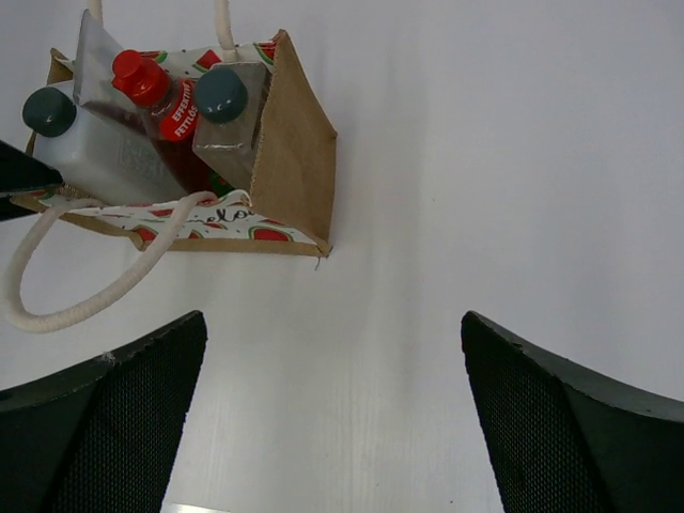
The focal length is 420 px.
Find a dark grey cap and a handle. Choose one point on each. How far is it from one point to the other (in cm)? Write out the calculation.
Dark grey cap: pixel (48, 112), depth ≈ 30.3 cm
Handle: pixel (27, 321), depth ≈ 24.1 cm
Gap across the image ≈ 14.7 cm
Depth gap = 30.3 − 24.1 = 6.2 cm
Straight-line distance = √(gap across the image² + depth gap²) = √(14.7² + 6.2²) = 16.0 cm
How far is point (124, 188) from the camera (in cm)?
35.9
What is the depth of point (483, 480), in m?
0.347
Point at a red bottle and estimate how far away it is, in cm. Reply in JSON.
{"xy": [162, 96], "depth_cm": 27.9}
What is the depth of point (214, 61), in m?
0.323
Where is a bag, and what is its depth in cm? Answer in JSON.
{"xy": [281, 216], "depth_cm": 32.0}
